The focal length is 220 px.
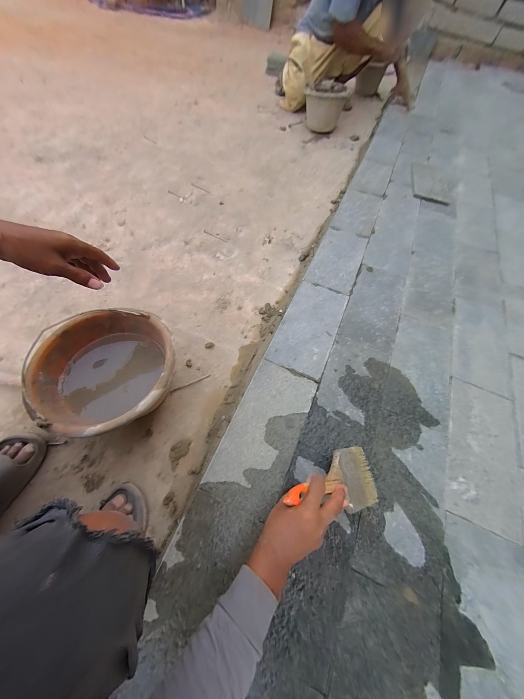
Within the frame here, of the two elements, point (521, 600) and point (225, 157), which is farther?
point (225, 157)

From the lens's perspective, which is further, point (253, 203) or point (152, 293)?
point (253, 203)

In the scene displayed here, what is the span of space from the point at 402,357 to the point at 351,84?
2063 millimetres

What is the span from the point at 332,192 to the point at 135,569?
128.9 centimetres

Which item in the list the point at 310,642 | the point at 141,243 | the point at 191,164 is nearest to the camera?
the point at 310,642

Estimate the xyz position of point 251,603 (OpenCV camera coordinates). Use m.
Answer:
(-0.012, 0.303, 0.263)

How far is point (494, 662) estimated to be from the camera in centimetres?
34.1

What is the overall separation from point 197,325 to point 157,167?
988 mm

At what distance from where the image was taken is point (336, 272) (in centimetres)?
70.5

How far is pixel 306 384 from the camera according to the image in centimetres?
52.9

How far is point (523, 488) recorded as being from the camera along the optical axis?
460mm

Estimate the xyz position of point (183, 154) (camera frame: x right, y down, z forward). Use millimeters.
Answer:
(-387, -965, 1090)

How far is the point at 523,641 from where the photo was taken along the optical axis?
35.5 cm

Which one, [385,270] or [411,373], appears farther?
[385,270]

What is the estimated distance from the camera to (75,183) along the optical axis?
1.00 metres

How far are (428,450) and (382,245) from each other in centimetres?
65.8

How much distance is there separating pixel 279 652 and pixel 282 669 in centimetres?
1.6

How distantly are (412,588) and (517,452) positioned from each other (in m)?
0.38

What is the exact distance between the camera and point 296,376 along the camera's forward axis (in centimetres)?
53.8

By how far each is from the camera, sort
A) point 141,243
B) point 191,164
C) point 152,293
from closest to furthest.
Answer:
1. point 152,293
2. point 141,243
3. point 191,164

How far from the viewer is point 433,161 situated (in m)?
1.07

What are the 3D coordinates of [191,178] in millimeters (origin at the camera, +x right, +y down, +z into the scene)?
(-332, -802, 1035)

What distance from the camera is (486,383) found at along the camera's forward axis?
56.2 centimetres
